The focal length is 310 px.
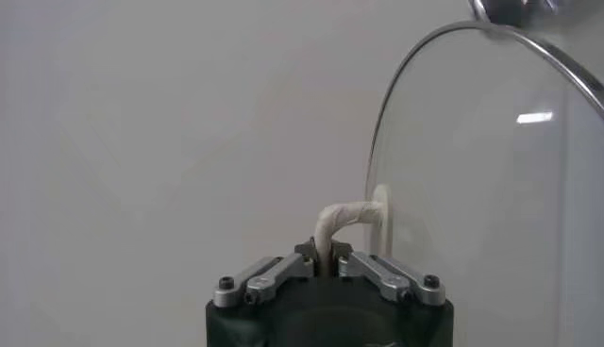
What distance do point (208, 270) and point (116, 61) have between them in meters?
0.45

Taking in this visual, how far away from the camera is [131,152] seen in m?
0.60

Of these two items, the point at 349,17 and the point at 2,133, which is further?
the point at 2,133

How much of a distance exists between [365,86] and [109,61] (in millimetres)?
502

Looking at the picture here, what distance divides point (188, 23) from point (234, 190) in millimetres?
337

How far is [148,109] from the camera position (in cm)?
60.5

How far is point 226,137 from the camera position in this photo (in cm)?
58.8

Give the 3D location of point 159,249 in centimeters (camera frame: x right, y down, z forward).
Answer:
(-27.7, 13.7, 59.9)

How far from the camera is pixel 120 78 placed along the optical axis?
2.002 ft

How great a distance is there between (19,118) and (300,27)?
59.8cm

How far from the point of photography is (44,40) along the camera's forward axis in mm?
622

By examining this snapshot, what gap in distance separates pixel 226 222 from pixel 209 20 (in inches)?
15.24

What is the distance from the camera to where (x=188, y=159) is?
0.60 meters

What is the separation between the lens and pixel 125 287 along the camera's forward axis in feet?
1.99

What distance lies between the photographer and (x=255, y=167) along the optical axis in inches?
22.90

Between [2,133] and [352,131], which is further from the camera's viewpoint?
[2,133]

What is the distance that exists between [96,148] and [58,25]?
261 millimetres

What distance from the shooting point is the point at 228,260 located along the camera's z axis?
1.936 ft

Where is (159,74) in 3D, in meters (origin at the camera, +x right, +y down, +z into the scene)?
(-0.279, -0.202, 0.604)

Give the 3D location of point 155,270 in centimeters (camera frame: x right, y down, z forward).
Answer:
(-28.5, 17.7, 60.0)
